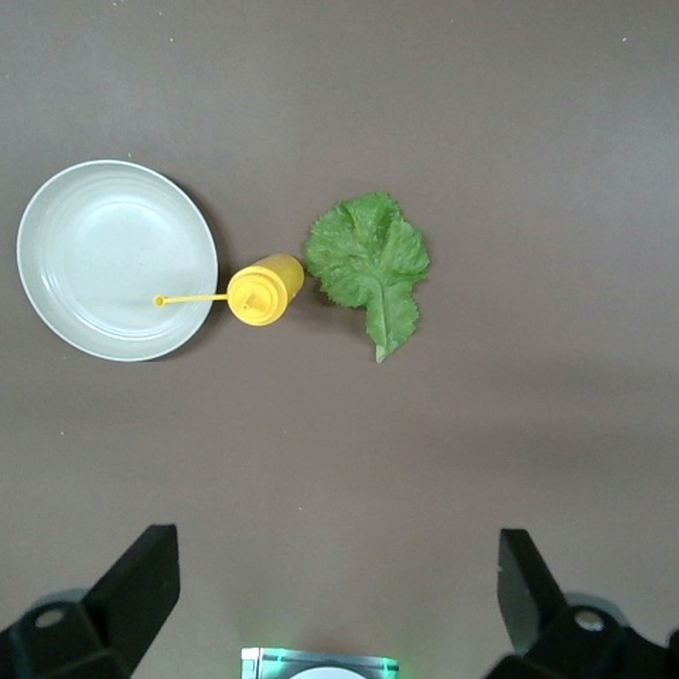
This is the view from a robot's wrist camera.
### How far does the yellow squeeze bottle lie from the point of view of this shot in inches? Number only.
16.5

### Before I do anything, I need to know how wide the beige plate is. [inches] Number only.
7.7

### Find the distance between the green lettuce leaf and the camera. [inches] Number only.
21.8

